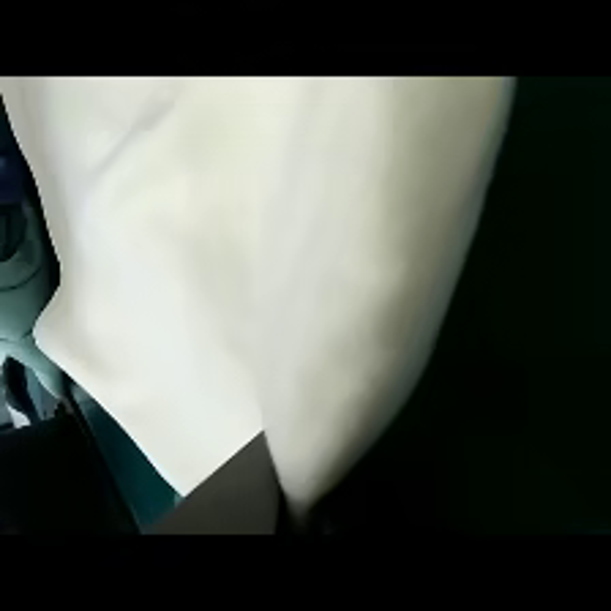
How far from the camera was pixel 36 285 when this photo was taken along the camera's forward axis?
0.455 m

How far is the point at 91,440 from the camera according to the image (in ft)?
1.718

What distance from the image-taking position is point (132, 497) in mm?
467

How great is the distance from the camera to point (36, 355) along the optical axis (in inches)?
19.33

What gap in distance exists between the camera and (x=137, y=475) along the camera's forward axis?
17.40 inches

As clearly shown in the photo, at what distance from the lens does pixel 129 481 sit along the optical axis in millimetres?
461
